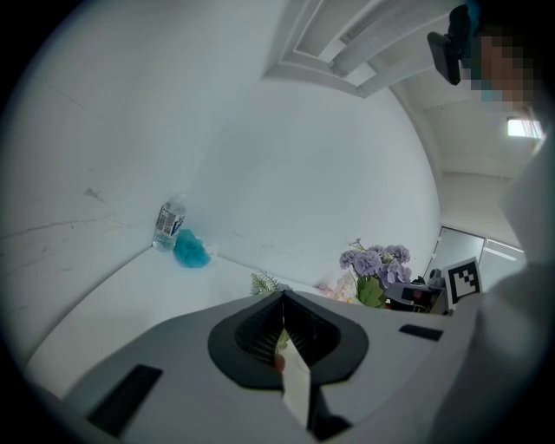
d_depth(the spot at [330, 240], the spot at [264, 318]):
63.1 centimetres
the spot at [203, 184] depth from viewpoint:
46.0 centimetres
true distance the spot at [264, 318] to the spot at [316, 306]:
2.8 centimetres
